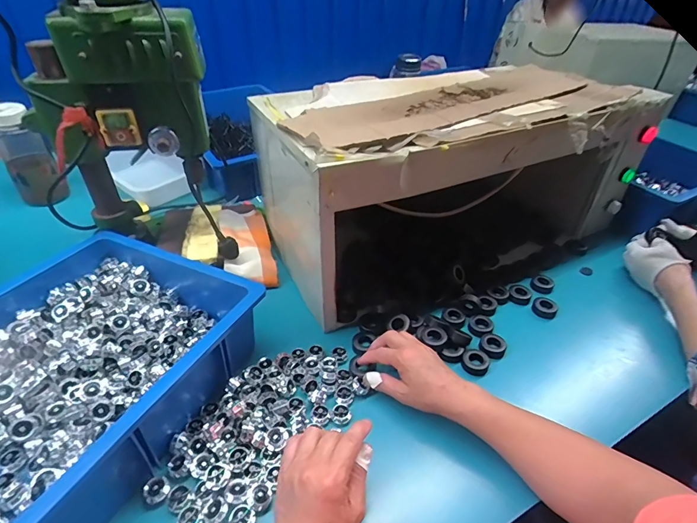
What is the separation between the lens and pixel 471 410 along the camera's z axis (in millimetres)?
442

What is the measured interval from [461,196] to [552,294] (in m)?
0.243

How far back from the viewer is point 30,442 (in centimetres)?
42.5

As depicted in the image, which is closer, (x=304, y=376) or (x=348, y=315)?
(x=304, y=376)

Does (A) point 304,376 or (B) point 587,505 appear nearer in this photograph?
(B) point 587,505

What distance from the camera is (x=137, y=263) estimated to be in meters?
0.610

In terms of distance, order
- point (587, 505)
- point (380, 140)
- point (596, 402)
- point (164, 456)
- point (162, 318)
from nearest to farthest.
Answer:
1. point (587, 505)
2. point (164, 456)
3. point (380, 140)
4. point (162, 318)
5. point (596, 402)

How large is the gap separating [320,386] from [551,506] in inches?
11.29

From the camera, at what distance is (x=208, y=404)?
49.0 cm

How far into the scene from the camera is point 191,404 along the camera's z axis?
0.492 m

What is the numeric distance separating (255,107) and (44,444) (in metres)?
0.522

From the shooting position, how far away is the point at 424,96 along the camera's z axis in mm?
669

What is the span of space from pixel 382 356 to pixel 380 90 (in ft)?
1.536

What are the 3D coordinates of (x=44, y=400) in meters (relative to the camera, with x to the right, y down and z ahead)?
(-0.358, 0.164, 0.456)

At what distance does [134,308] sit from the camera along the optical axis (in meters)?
0.570

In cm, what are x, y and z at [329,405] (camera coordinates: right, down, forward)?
(-2.5, 18.3, 49.4)

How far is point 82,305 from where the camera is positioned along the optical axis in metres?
0.557

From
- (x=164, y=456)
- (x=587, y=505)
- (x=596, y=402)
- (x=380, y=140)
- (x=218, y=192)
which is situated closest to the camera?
(x=587, y=505)

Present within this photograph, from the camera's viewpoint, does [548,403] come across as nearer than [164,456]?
No

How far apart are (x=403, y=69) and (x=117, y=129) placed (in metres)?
0.931

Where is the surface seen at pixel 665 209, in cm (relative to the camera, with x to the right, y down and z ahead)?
(66.3, -10.9, 81.1)

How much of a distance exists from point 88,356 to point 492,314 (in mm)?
592

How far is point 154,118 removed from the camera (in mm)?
574
